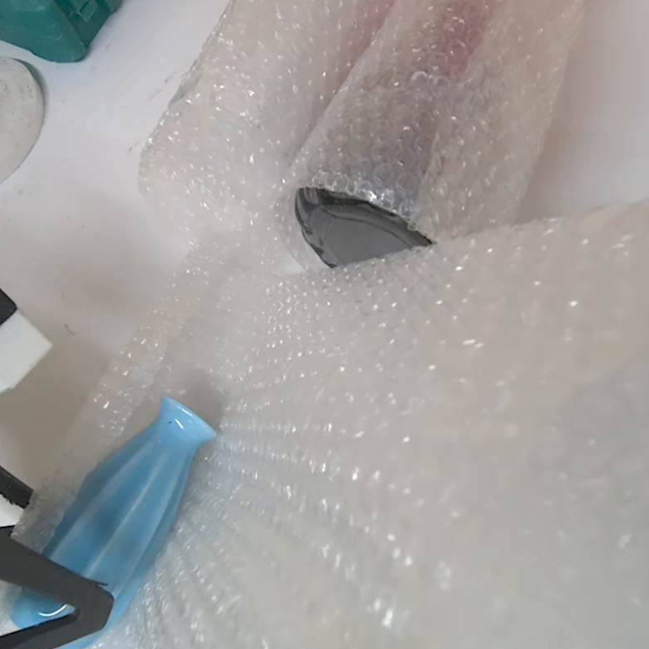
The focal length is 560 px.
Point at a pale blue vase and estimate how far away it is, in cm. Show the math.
Position in the image: (112, 531)
Opposite edges: (84, 482), (169, 531)
Span in the image = √((169 - 84)² + (531 - 482)²) = 98 px
True span ≈ 4.7 cm
Distance from the camera = focal length · true span / span in the image = 560 · 4.7 / 98 = 26.9 cm
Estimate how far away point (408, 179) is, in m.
0.236
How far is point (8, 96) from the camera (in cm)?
46.2
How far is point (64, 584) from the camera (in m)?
0.228
